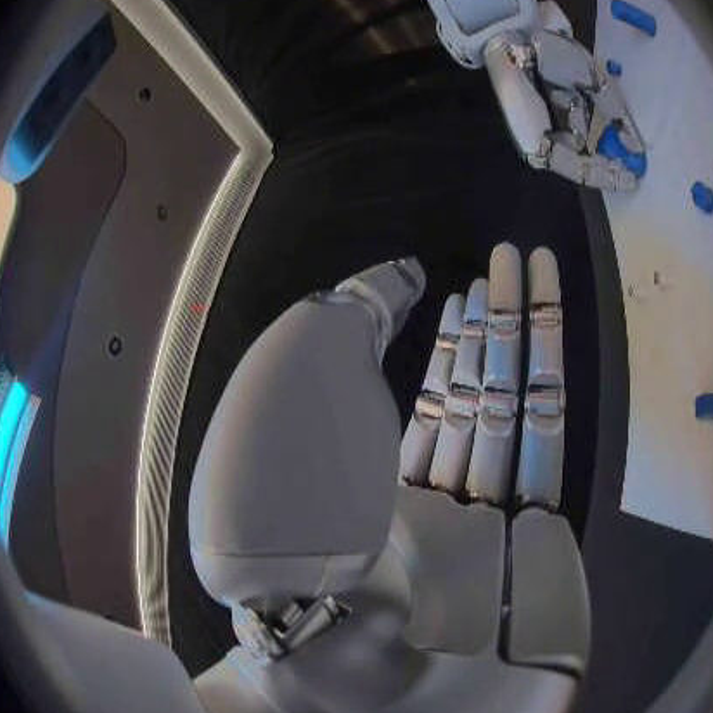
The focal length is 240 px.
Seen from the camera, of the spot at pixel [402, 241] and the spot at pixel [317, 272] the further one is the spot at pixel [317, 272].
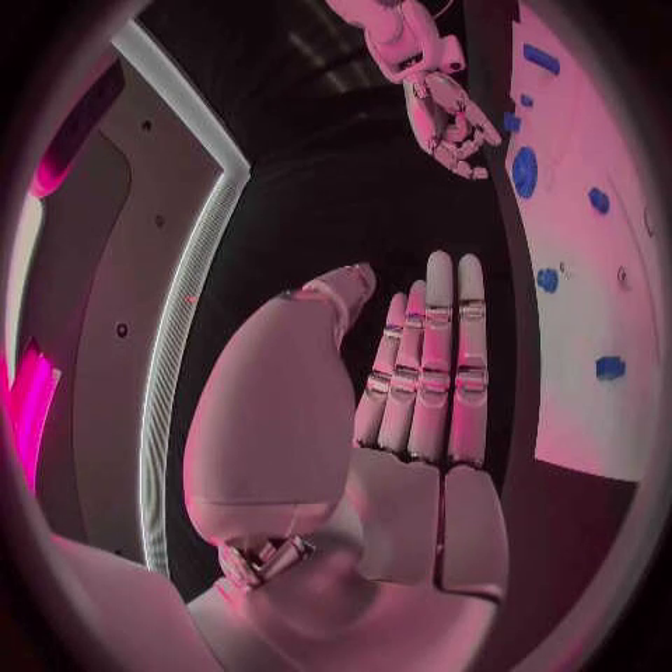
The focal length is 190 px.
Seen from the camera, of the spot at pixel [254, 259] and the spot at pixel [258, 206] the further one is the spot at pixel [258, 206].
